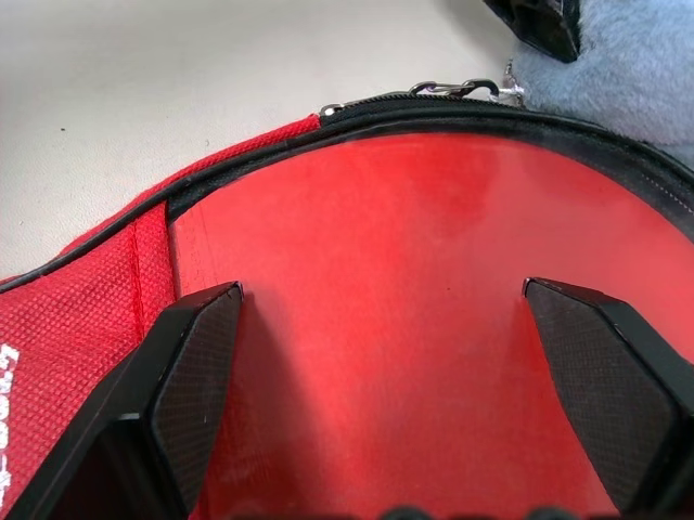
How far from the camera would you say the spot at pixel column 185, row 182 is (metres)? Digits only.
0.117

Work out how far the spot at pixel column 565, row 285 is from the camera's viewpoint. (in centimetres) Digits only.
9.3

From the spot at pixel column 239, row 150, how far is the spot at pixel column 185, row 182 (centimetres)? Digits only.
1.8

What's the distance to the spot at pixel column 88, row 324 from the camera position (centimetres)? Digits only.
9.2

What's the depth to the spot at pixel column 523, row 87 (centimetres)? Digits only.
13.5

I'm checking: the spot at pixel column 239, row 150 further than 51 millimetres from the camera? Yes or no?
yes

